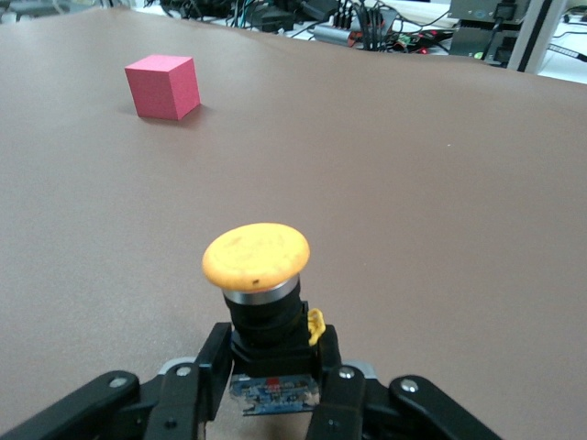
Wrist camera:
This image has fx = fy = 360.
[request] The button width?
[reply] Approx. 3.8 centimeters
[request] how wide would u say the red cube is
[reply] Approx. 8.1 centimeters
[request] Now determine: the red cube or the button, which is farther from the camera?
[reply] The red cube
